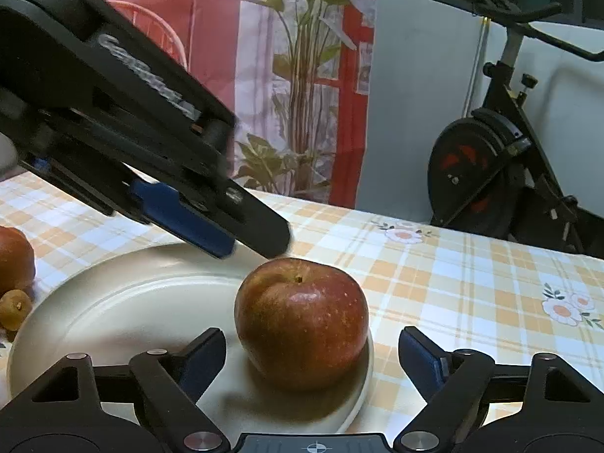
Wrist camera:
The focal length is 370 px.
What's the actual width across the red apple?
approximately 0.059 m
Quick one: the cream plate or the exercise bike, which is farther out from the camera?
the exercise bike
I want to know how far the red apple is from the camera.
approximately 0.147 m
